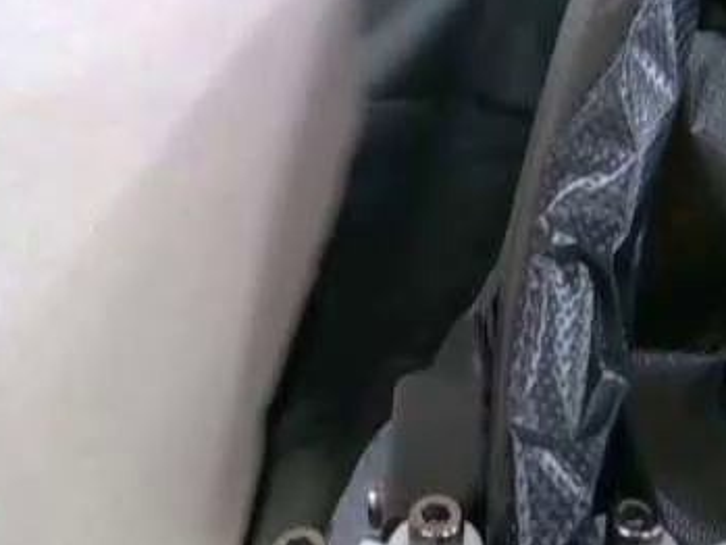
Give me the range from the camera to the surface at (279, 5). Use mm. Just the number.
313
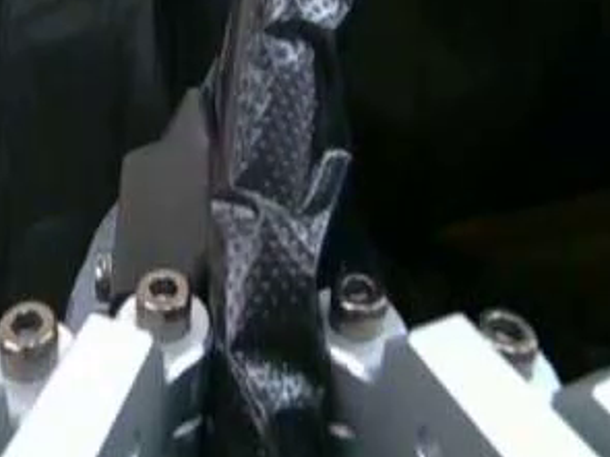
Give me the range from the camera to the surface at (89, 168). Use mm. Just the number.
395
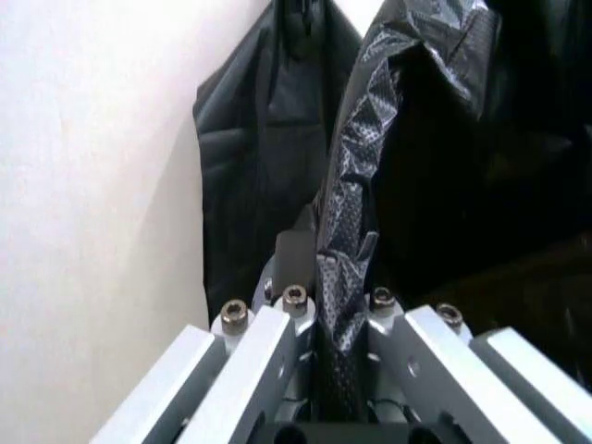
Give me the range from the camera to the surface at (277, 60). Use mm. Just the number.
352
